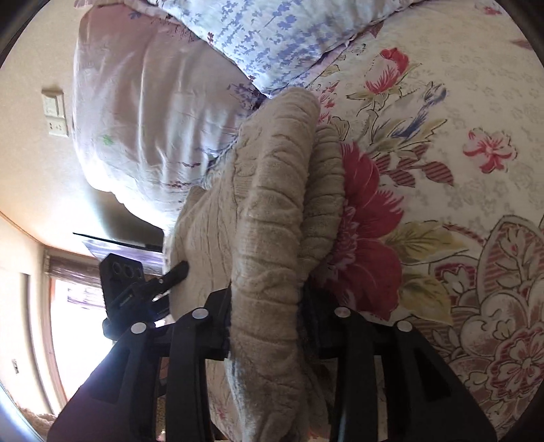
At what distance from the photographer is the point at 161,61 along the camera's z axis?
0.170 meters

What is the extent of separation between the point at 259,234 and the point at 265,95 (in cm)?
21.5

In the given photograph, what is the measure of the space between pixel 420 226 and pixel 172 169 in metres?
0.333

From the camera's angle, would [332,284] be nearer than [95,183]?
Yes

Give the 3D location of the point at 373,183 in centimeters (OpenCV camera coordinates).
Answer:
(5.7, -2.1, 10.5)

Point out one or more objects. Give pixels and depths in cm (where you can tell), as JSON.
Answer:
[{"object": "quilt", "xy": [442, 170], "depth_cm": 7.7}, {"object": "wall socket", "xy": [54, 115]}, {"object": "sweater", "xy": [272, 190], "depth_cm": 9.0}]

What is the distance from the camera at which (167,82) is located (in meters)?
0.192

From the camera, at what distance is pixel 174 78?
191 millimetres

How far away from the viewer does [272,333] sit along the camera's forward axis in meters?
0.076

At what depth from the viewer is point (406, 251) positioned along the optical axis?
87 millimetres

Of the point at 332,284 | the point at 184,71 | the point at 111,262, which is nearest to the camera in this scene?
the point at 332,284

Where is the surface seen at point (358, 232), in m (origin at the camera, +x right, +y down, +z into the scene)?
(0.049, 0.006, 0.109)

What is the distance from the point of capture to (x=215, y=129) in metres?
0.253

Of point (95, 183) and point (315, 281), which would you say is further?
point (95, 183)

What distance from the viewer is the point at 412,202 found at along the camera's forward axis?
87 mm

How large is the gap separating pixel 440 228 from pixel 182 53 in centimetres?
28.9

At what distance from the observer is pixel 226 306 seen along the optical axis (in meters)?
0.086

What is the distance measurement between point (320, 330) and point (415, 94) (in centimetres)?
14.2
